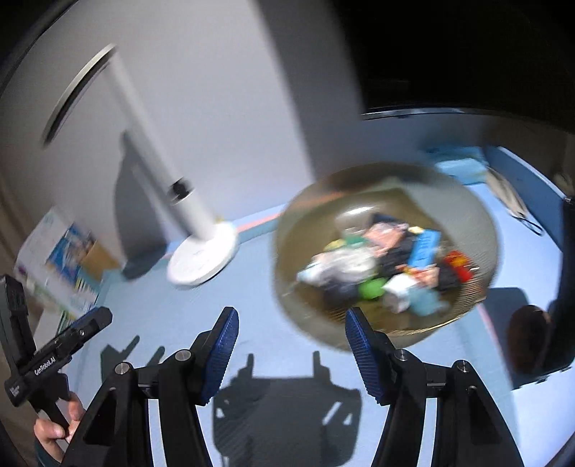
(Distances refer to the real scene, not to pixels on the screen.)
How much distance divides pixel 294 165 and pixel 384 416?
0.41 metres

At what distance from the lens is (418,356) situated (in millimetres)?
178

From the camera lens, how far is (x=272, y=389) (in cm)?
20.5

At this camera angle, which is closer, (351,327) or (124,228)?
(351,327)

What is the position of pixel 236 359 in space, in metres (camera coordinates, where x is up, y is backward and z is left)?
(-0.130, -0.243, 0.064)

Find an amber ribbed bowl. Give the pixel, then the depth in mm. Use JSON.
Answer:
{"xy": [298, 222], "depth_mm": 308}

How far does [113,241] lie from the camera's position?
1.592ft

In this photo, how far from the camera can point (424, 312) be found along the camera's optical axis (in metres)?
0.18

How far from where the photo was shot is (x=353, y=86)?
0.29 meters

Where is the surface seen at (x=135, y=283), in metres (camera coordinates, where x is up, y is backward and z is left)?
(-0.072, -0.423, 0.357)

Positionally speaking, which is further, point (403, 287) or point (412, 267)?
point (412, 267)

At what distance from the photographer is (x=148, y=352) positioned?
11.14 inches

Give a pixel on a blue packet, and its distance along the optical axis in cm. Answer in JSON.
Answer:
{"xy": [461, 165], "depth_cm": 30.5}

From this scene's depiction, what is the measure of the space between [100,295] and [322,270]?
1.965ft

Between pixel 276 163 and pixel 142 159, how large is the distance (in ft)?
0.93

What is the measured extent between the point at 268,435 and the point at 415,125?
54.3 cm

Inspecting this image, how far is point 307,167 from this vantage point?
1.326ft

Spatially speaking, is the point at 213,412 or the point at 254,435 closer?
the point at 254,435

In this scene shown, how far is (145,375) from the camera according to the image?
0.06 meters
